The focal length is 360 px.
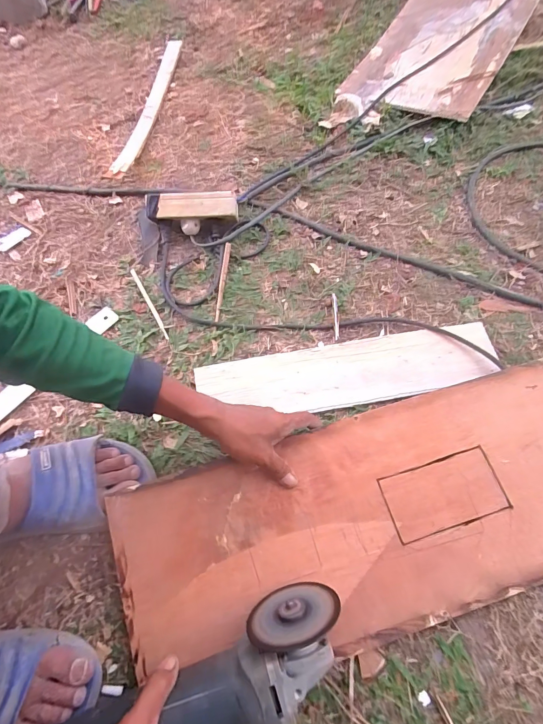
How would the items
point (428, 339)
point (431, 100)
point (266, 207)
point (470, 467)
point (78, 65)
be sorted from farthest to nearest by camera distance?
point (78, 65) → point (431, 100) → point (266, 207) → point (428, 339) → point (470, 467)

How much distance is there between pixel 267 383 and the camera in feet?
1.75

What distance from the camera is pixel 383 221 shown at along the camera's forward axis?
2.237ft

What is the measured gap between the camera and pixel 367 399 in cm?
52.3

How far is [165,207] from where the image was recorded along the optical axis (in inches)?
24.15

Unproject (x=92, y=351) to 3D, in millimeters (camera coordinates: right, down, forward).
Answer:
(-178, -10, 351)

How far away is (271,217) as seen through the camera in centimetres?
66.5

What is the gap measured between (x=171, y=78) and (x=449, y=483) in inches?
39.28

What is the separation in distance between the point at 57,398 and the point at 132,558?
10.74 inches

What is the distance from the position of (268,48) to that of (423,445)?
3.323ft

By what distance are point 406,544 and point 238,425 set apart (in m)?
0.25

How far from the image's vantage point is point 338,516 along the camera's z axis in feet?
1.46

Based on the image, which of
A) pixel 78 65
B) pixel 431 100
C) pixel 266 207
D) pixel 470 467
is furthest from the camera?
pixel 78 65

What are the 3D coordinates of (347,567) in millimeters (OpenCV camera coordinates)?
(90, 245, 426)

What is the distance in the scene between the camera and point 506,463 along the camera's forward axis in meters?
0.47

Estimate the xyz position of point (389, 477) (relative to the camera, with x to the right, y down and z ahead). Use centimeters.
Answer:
(15.0, 14.7, 46.0)

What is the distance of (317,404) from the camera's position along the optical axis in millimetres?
521

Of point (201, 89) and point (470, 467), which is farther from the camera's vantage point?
point (201, 89)

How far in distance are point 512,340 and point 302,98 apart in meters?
0.66

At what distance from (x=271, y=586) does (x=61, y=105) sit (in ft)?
3.36

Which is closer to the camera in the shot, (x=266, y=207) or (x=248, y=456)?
(x=248, y=456)

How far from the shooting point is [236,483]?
450 millimetres

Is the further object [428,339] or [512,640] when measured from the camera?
[428,339]
